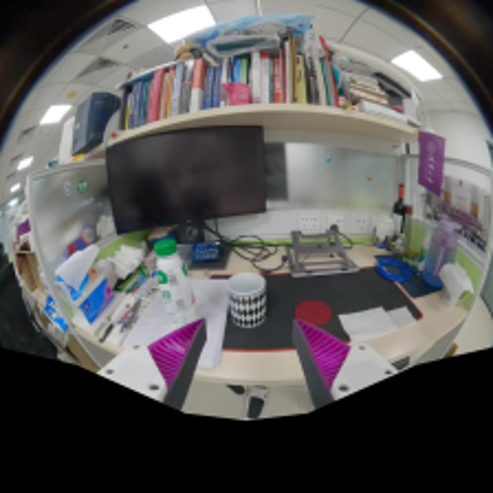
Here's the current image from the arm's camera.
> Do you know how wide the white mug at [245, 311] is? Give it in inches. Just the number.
2.8
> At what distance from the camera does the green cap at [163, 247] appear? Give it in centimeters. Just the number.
30.9
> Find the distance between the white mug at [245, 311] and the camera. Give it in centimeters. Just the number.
36.8
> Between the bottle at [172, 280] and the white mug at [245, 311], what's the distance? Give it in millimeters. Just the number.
153
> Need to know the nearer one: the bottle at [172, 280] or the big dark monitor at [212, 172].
bottle
